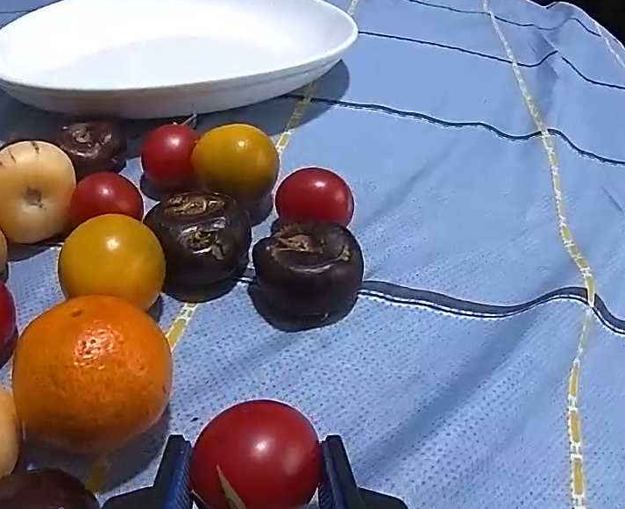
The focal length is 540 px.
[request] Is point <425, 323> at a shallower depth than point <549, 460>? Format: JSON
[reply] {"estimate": false}
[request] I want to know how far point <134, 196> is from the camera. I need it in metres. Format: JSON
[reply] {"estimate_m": 0.209}
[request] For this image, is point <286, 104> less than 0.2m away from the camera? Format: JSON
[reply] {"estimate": false}
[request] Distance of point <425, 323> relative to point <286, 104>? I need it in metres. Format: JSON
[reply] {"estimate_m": 0.181}
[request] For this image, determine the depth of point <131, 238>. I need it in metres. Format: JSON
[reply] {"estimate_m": 0.171}
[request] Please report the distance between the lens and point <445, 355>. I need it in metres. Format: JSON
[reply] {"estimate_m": 0.185}
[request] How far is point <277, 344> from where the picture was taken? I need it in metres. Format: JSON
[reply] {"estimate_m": 0.184}
